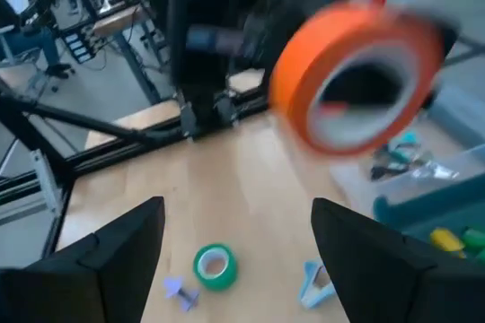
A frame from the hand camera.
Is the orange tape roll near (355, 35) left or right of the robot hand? right
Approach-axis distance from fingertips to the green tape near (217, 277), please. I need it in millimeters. 216
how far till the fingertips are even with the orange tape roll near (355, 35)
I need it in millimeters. 16
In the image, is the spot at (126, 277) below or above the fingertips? below
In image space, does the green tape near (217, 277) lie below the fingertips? yes
